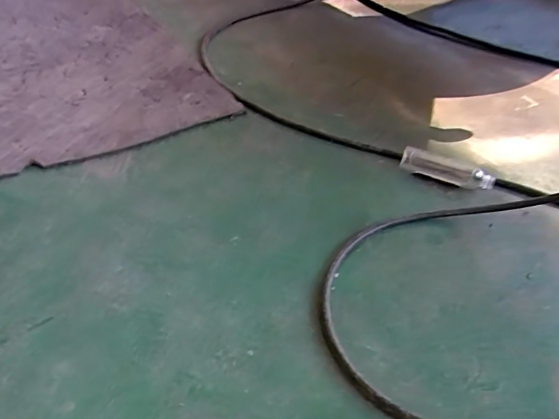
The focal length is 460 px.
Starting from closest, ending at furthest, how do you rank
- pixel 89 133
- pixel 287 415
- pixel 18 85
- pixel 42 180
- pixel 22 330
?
pixel 287 415, pixel 22 330, pixel 42 180, pixel 89 133, pixel 18 85

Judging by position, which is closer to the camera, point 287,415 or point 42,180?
point 287,415

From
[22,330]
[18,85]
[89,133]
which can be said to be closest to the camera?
[22,330]

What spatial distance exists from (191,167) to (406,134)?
538 mm

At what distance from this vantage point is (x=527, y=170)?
105.5 cm

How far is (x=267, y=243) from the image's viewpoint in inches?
35.53

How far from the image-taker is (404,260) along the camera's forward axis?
0.857 metres

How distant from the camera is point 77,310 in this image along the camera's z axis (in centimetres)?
77.1

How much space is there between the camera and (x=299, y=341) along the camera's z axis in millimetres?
753

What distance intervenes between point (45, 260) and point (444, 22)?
1545 mm

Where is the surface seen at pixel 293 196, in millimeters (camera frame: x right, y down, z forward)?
(31, -29, 989)

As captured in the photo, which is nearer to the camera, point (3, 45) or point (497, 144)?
point (497, 144)

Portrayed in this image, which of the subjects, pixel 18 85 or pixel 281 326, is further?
pixel 18 85

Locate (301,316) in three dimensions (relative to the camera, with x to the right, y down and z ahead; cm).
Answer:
(3.8, 18.1, 78.3)

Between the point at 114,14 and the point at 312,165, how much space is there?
37.01 inches

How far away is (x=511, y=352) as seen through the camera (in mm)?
740

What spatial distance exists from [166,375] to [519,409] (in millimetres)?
519

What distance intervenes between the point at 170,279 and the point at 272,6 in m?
1.264

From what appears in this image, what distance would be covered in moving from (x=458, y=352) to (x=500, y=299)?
0.476 ft

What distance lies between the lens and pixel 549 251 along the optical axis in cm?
89.0

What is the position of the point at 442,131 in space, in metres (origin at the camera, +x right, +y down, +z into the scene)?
(0.410, -0.195, 1.165)

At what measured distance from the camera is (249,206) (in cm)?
97.7

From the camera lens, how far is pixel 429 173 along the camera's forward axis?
1025 mm
